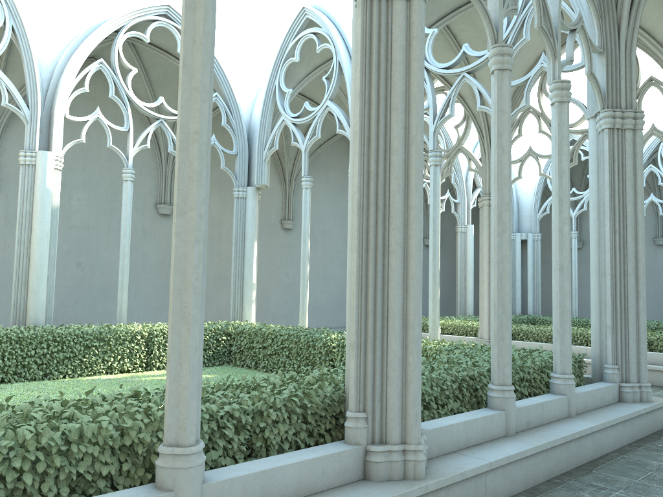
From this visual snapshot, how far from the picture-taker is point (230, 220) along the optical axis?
18336 millimetres

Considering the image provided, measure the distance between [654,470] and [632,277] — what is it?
2.60 meters

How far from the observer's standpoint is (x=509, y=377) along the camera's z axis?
17.5 ft

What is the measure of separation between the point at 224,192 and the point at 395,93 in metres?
14.6

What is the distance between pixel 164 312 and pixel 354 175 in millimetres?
13665

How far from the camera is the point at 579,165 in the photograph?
24280mm

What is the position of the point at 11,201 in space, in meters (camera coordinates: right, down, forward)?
(-7.80, -1.15, 14.01)

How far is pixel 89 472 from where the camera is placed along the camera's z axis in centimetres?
326

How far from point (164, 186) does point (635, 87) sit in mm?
12714

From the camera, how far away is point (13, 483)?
2839 millimetres

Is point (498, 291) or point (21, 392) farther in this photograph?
point (21, 392)

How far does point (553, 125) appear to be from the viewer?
6.50 m

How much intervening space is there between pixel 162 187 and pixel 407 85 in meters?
13.6

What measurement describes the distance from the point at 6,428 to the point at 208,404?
3.70 ft

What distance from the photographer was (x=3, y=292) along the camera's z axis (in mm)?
13810

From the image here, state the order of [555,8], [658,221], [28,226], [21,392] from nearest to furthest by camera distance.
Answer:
1. [555,8]
2. [21,392]
3. [28,226]
4. [658,221]

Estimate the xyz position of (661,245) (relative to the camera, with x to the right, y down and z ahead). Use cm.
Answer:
(1310, -12, 2280)

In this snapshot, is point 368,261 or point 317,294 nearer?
point 368,261

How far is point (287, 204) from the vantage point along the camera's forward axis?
65.0 feet

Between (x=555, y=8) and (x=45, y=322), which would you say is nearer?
(x=555, y=8)

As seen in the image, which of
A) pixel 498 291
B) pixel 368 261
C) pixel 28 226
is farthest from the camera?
pixel 28 226

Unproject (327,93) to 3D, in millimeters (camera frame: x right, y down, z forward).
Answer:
(-73, -3159, 11698)

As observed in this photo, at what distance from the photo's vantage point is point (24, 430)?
114 inches
